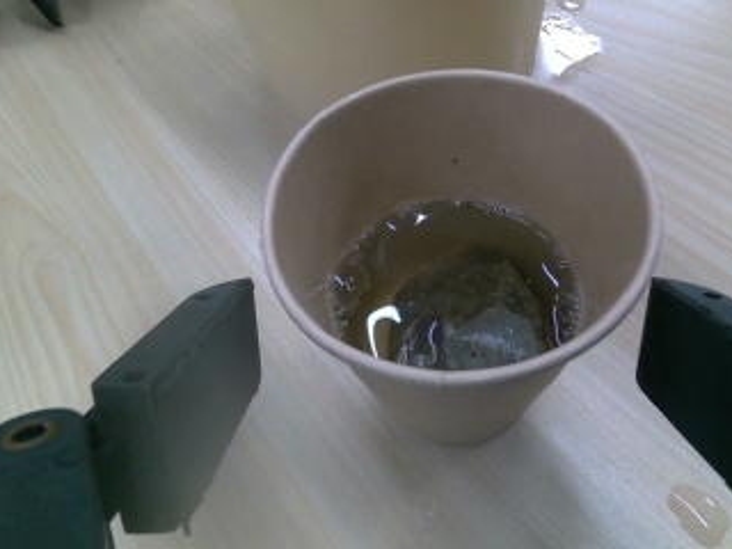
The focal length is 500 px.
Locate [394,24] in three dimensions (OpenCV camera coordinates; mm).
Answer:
(10, -86, 169)

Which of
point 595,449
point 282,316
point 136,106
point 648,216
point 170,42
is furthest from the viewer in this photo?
point 170,42

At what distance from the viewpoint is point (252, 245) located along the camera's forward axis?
19.8 cm

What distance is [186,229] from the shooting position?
0.683 ft

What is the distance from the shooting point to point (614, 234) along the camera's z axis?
3.50 inches

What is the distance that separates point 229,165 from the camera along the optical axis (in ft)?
0.738

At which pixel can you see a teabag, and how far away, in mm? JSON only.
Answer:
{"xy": [467, 319], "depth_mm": 121}

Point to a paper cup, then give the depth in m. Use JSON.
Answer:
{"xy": [458, 245], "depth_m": 0.133}

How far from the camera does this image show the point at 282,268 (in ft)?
0.310

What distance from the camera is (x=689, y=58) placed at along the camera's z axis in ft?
0.716

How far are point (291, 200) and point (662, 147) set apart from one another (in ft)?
0.543

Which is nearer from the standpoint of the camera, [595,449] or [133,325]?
[595,449]

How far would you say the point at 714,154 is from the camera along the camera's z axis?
188 millimetres

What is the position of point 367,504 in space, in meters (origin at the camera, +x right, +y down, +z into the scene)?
(0.001, 0.065, 0.141)

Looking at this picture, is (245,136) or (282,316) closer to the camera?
(282,316)

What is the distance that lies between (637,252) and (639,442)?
9.0 centimetres

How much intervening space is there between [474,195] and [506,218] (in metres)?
0.011

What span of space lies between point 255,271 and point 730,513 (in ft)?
0.548

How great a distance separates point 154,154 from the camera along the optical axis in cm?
23.6
